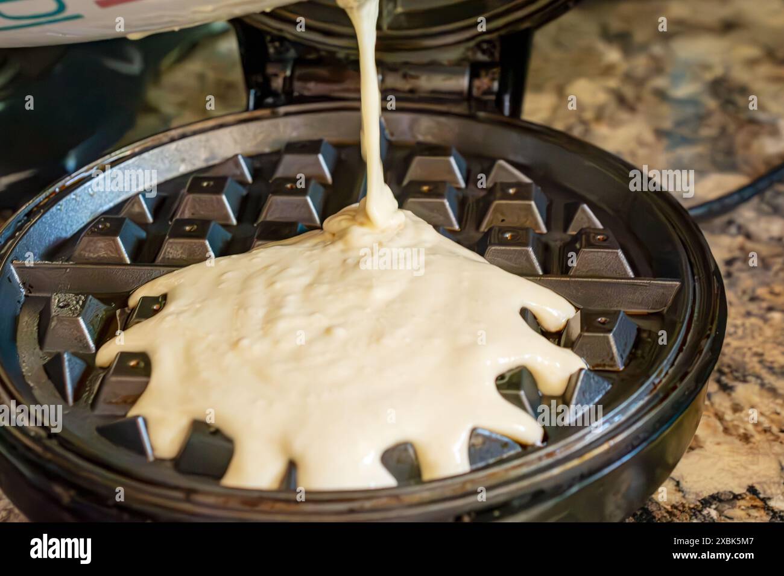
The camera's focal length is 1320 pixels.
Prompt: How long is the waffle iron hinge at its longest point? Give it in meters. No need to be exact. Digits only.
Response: 0.10

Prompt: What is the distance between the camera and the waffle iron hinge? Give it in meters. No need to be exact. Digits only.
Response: 0.46

